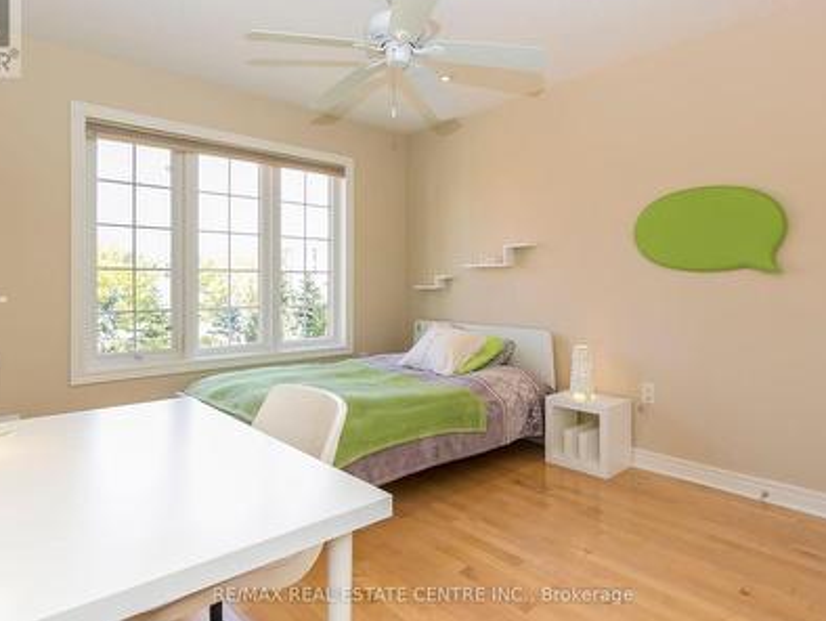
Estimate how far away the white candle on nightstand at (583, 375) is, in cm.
313.1
